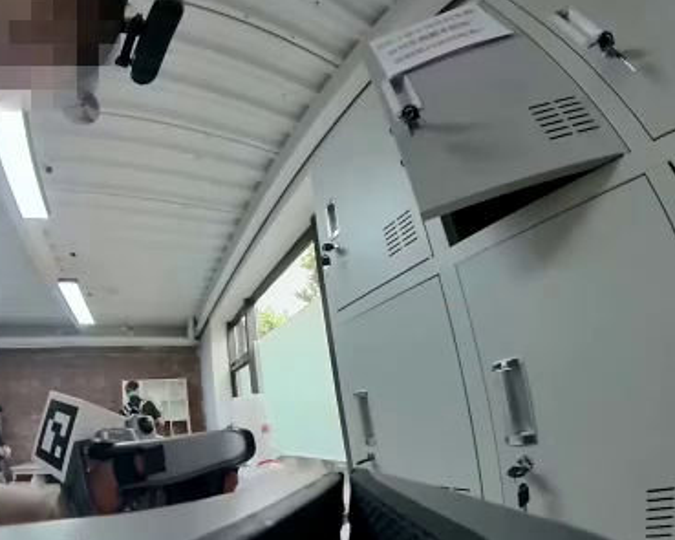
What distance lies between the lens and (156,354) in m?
3.777

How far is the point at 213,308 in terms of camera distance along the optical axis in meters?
3.678

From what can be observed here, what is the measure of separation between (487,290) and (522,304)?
51mm

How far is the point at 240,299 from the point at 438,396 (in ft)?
10.824

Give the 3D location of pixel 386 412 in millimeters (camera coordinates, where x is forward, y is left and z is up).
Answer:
(432, -86, -247)

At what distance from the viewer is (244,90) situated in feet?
5.043

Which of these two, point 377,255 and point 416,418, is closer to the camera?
point 416,418

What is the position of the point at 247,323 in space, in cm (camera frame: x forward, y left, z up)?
(324.2, 109.8, -61.7)

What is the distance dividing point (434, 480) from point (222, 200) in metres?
2.440

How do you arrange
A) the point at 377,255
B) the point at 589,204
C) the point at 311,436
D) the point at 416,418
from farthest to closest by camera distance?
the point at 311,436
the point at 377,255
the point at 416,418
the point at 589,204

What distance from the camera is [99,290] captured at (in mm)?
2937

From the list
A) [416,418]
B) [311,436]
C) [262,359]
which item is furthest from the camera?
[262,359]

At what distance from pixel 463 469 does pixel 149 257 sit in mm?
3266

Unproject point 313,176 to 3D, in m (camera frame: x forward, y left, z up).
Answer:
(0.780, 0.066, 0.262)

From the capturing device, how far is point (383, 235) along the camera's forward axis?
51.7 centimetres

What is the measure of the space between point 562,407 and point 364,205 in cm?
48.6

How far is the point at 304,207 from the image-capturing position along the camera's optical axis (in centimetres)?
211.1

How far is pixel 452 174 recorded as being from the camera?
0.315 meters

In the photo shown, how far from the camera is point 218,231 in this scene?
8.614ft

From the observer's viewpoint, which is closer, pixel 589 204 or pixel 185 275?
pixel 589 204

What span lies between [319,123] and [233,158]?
2.375 ft

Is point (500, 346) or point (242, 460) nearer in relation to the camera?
point (242, 460)

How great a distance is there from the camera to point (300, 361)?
220.2 centimetres
